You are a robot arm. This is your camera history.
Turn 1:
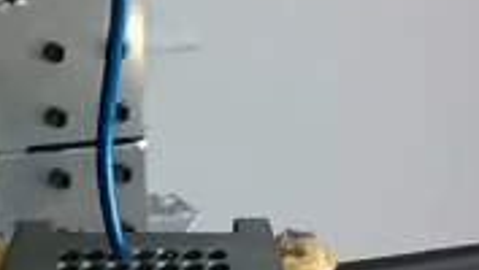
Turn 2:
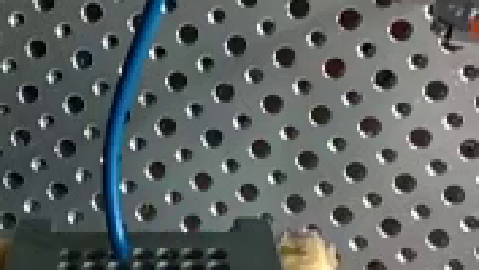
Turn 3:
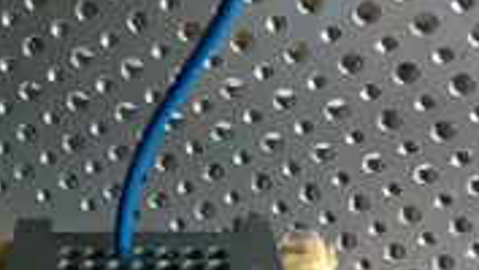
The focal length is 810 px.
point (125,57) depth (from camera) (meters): 0.313
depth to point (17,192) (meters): 0.348
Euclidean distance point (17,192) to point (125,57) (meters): 0.085
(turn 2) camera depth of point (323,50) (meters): 0.330
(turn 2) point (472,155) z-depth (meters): 0.344
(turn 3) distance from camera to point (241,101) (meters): 0.319
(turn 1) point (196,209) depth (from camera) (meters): 0.444
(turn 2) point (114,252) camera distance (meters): 0.117
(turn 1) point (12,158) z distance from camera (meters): 0.368
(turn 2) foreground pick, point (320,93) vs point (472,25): point (472,25)
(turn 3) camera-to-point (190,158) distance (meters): 0.333
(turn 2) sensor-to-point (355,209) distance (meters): 0.348
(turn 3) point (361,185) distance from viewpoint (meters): 0.334
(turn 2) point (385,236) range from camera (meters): 0.352
